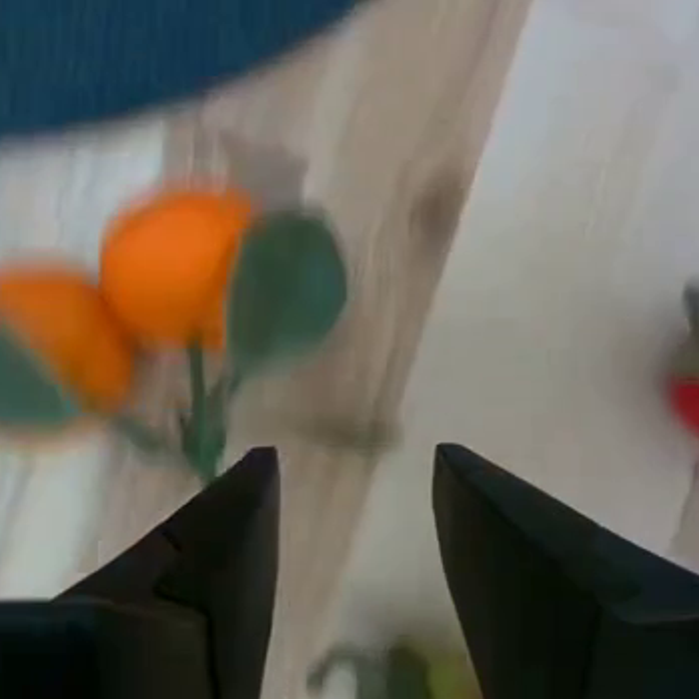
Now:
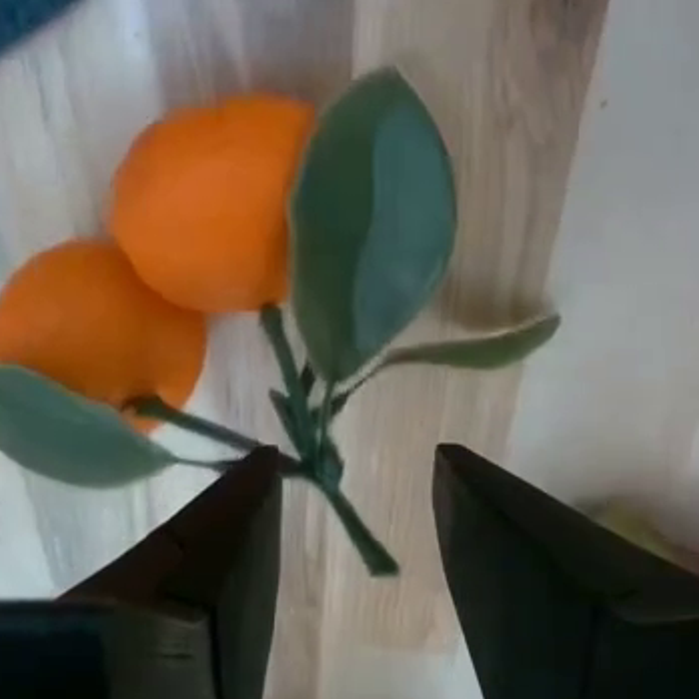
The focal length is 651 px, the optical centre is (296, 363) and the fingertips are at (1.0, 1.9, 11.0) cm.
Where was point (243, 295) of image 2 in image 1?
[181, 325]
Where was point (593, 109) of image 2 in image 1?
[444, 289]
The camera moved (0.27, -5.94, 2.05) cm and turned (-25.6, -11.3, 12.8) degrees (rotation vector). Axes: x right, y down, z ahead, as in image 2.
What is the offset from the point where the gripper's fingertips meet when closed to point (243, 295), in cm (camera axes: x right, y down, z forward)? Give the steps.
In image 1: (181, 325)
Lens distortion: small
Without the rotation = (181, 325) rotated by (25.6, 11.3, -12.8) degrees = (264, 25)
Shift in y = 25 - 295 = -270 px
Pixels from centre = 25 - 363 = -338 px
Depth = (focal length × move down - pixels from centre × move ahead) / shift = (651 × (-5.94) - (-338) × 2.05) / (-270) = (-3866.94 - (-692.9)) / (-270) = -3174.04 / (-270) = 11.8 cm
Right of the camera = (x - centre x) × depth / focal length = (243 - 296) × 11.8 / 651 = -1.0 cm
Down from the camera = (y - centre y) × depth / focal length = (295 - 363) × 11.8 / 651 = -1.2 cm
Offset = (right, down, depth) - fingertips = (-1.0, -1.2, 11.8) - (1.0, 1.9, 11.0) = (-2.0, -3.1, 0.8) cm
Between the fingers? no
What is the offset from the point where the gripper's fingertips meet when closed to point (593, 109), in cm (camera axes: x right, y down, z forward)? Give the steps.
In image 1: (444, 289)
Lens distortion: small
Without the rotation = (444, 289) rotated by (25.6, 11.3, -12.8) degrees = (568, -123)
Shift in y = -123 - 109 = -232 px
Pixels from centre = -123 - 363 = -486 px
Depth = (focal length × move down - pixels from centre × move ahead) / shift = (651 × (-5.94) - (-486) × 2.05) / (-232) = (-3866.94 - (-996.3)) / (-232) = -2870.64 / (-232) = 12.4 cm
Right of the camera = (x - centre x) × depth / focal length = (593 - 296) × 12.4 / 651 = 5.7 cm
Down from the camera = (y - centre y) × depth / focal length = (109 - 363) × 12.4 / 651 = -4.8 cm
Offset = (right, down, depth) - fingertips = (5.7, -4.8, 12.4) - (1.0, 1.9, 11.0) = (4.7, -6.7, 1.4) cm
Between the fingers? no
